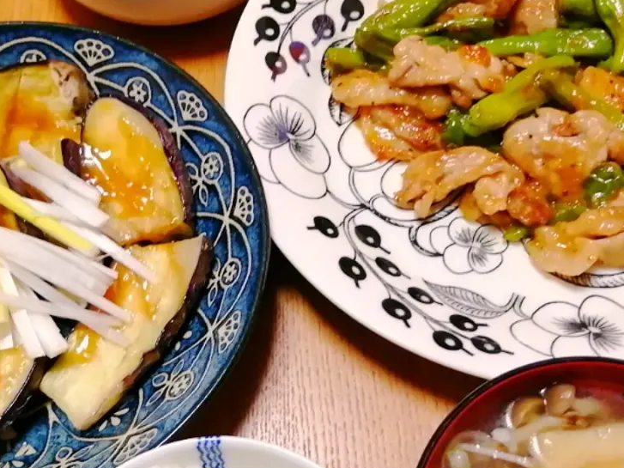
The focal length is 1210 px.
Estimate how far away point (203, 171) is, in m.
0.41
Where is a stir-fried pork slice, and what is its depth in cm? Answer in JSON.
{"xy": [608, 240], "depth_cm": 42.1}
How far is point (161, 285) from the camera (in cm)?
39.9
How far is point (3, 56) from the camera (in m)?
0.42
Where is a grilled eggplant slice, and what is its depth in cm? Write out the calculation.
Position in the image: (144, 334)
Edge pixels: (63, 411), (204, 238)
Size in the image = √((204 - 63)² + (411 - 238)²) = 223 px
Real size ≈ 7.2 cm
Distance = focal length × real size / size in the image = 1210 × 7.2 / 223 = 39.1 cm
